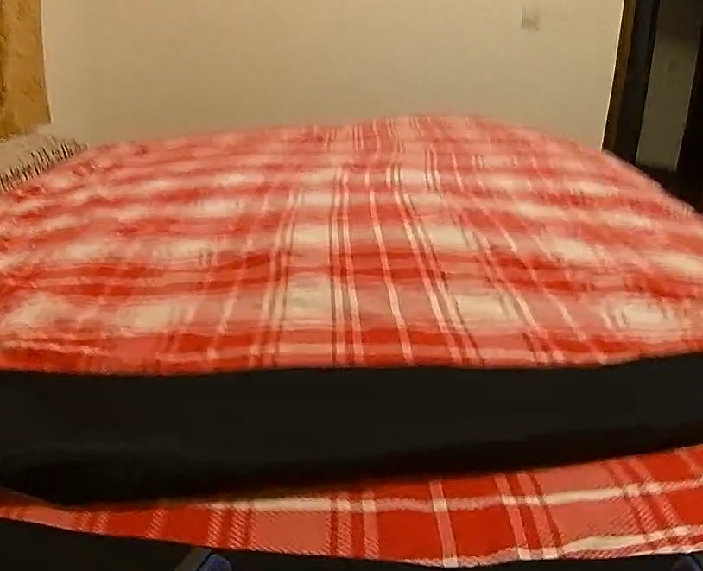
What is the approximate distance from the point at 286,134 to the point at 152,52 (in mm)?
1205

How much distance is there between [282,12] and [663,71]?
10.111 ft

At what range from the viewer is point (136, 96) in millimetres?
2183

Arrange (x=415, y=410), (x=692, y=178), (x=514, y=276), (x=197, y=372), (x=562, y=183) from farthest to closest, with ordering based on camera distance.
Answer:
1. (x=692, y=178)
2. (x=562, y=183)
3. (x=514, y=276)
4. (x=197, y=372)
5. (x=415, y=410)

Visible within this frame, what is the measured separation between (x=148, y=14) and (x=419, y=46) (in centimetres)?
120.8

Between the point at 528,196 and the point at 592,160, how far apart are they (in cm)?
42.7

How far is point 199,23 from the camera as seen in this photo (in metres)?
2.079

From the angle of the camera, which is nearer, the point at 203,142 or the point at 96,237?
the point at 96,237

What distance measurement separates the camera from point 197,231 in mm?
717

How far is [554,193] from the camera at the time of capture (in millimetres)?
860

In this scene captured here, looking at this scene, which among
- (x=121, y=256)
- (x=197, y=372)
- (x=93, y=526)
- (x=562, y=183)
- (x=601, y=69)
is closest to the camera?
(x=93, y=526)

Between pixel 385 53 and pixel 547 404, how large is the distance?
7.065 ft

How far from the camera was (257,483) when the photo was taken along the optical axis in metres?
0.291

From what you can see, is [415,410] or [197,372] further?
[197,372]

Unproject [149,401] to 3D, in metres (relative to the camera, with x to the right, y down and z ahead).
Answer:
(-0.152, 0.078, 0.369)

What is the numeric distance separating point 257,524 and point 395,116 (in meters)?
2.228

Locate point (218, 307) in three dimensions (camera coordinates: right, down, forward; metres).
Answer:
(-0.133, 0.017, 0.517)

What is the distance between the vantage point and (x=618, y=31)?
2.096 m

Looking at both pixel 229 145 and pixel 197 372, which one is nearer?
pixel 197 372

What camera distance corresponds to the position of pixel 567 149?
3.989ft

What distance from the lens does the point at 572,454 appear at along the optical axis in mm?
292

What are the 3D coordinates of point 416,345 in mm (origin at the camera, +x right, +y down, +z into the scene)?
(53, 49, 428)

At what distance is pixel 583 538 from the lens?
228 millimetres
